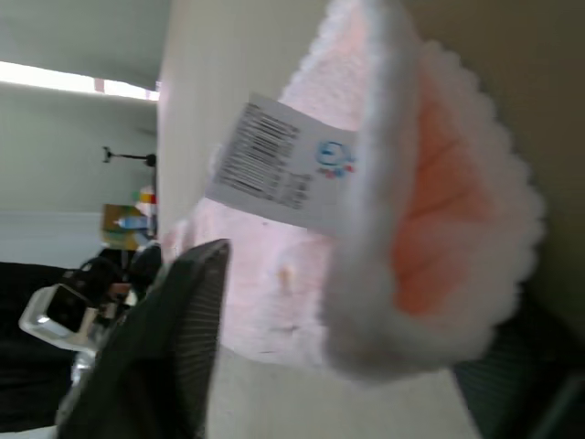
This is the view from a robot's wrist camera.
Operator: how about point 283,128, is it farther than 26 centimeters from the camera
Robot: Nope
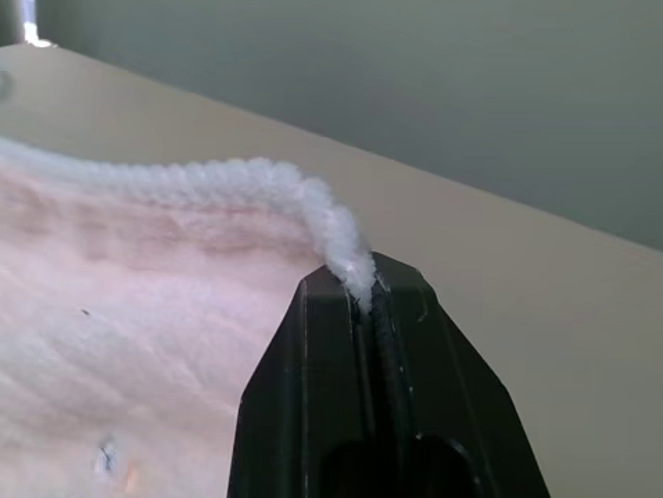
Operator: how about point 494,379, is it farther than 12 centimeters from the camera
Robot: Nope
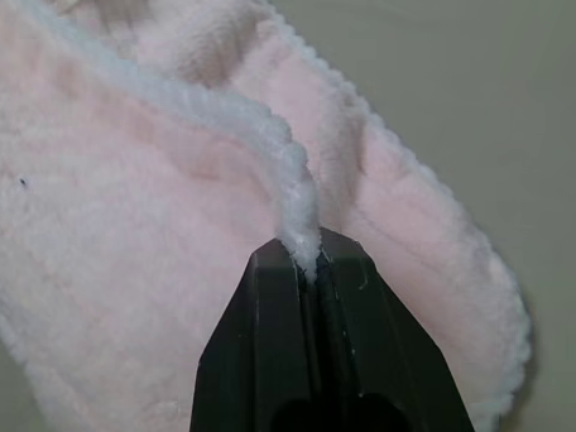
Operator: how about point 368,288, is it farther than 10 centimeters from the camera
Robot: Nope
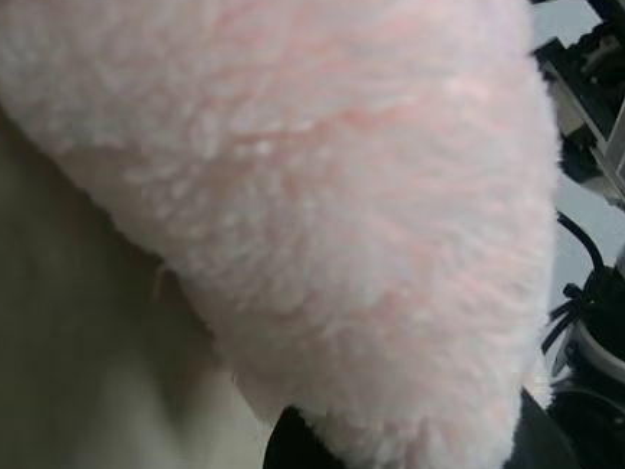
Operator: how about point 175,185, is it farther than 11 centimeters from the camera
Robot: Nope
